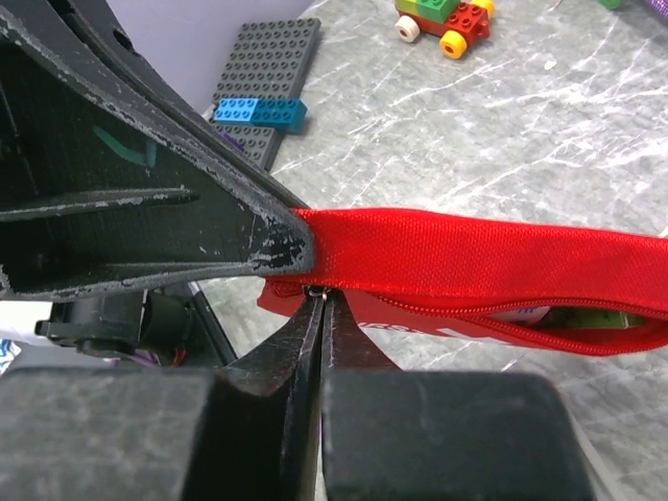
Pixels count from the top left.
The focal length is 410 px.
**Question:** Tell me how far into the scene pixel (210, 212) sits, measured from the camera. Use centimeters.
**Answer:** 11.0 centimeters.

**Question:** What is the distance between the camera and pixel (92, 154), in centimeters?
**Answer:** 10.5 centimeters.

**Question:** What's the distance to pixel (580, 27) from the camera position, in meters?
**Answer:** 0.395 meters.

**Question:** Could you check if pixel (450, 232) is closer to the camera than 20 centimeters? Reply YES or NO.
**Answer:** YES.

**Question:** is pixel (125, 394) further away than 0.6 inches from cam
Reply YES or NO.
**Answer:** YES.

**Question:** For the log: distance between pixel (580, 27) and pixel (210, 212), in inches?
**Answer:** 17.4 inches.

